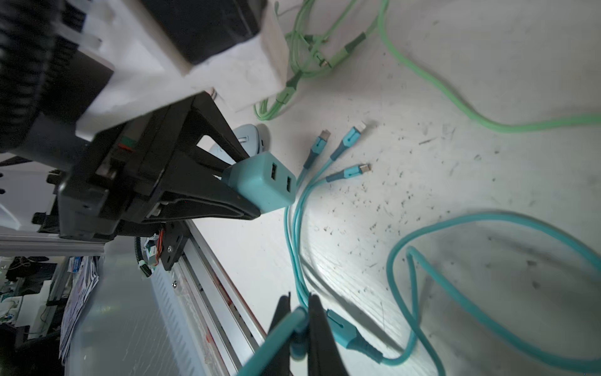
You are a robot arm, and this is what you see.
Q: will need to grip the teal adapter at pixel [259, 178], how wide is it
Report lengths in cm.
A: ~3.4cm
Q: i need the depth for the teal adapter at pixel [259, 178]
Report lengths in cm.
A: ~13.8cm
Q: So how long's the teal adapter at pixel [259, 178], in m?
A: ~0.048m
